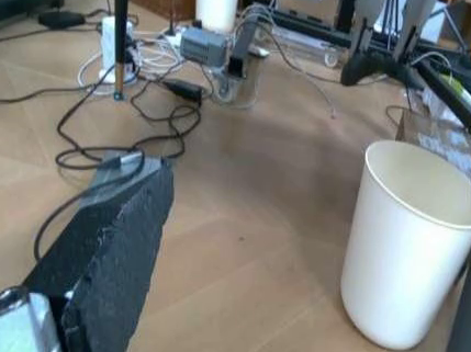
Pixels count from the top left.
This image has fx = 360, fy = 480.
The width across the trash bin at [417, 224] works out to 19 cm.
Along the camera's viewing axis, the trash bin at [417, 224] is 56 cm out.
